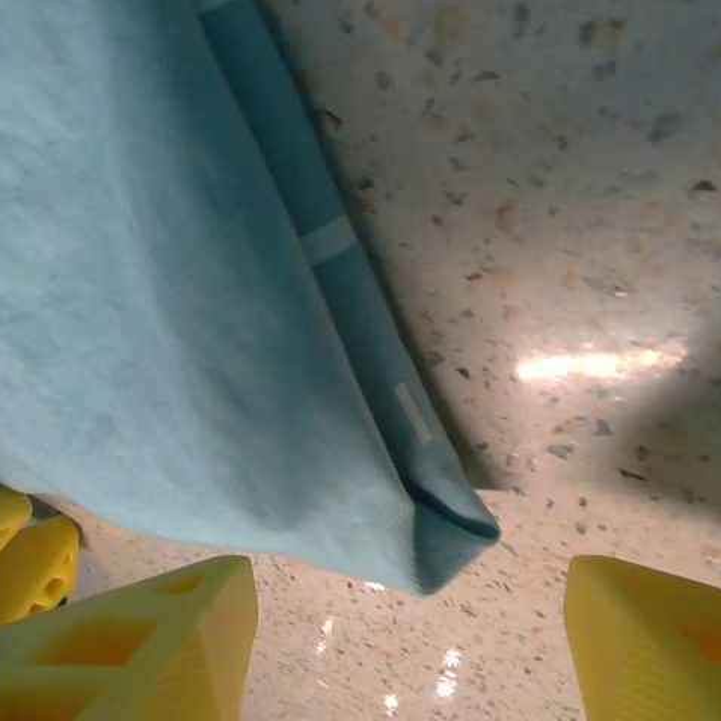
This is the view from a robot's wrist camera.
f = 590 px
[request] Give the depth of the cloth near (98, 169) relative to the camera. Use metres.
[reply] 0.115
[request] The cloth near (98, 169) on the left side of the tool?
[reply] yes
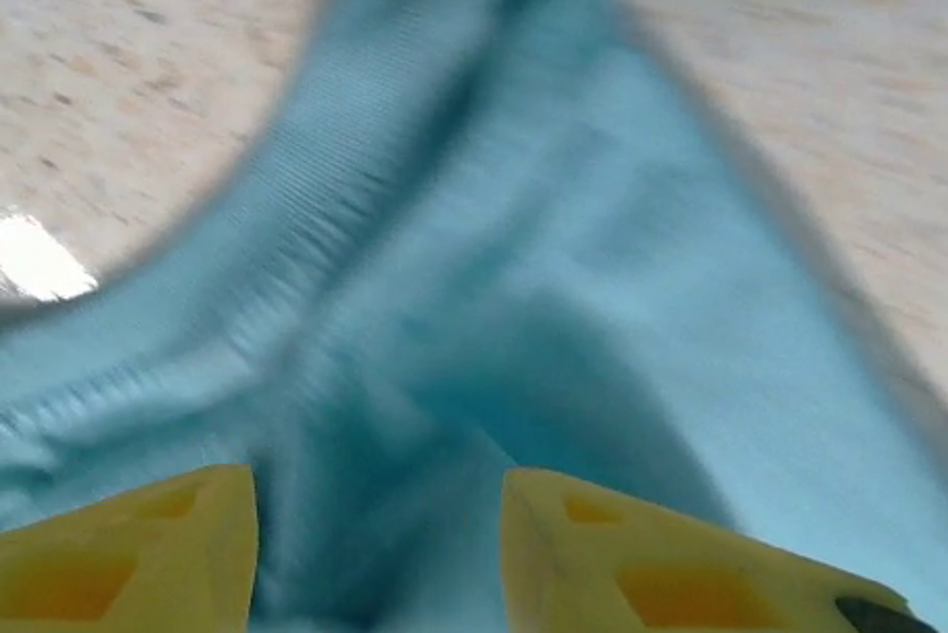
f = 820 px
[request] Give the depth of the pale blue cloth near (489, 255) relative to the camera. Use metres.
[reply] 0.153
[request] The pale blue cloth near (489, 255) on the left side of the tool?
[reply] no
